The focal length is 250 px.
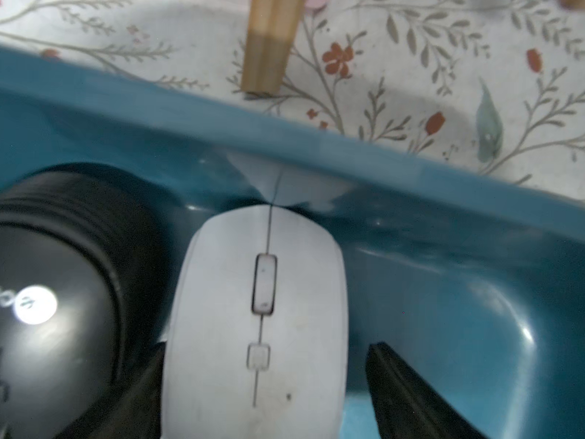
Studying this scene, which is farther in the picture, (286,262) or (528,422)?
(528,422)

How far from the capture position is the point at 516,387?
0.117 meters

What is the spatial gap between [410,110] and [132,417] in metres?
0.138

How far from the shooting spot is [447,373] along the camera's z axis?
4.42 inches

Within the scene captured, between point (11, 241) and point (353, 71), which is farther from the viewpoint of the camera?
point (353, 71)

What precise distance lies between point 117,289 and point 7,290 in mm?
26

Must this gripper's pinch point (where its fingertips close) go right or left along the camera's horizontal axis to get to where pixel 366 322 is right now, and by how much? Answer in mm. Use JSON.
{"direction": "right", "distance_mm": 37}

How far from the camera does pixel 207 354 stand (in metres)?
0.069

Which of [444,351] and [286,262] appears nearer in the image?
[286,262]

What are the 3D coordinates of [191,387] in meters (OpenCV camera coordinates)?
(-0.028, 0.044, 0.067)

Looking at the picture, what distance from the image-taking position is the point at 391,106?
10.6cm

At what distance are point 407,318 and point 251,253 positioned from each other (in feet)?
0.243

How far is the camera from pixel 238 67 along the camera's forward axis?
97 mm

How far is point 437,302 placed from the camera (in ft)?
0.358

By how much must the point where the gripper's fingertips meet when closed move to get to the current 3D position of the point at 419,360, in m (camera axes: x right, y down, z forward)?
(0.060, 0.007, 0.014)

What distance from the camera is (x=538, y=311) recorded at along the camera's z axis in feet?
0.358

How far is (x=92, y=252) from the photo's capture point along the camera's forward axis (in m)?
0.064

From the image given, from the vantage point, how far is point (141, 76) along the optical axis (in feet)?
0.302

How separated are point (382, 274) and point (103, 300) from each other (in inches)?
3.84

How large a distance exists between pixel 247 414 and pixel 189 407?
1.6 cm

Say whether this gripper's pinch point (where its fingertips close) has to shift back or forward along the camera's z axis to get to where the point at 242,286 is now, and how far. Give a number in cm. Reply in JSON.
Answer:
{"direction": "back", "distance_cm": 2.1}

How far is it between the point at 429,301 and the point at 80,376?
0.124 metres

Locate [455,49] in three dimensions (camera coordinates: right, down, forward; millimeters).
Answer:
(68, -67, 108)

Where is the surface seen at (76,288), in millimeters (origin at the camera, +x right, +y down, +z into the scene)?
(-59, 18, 63)

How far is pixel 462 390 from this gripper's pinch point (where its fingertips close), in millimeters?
84
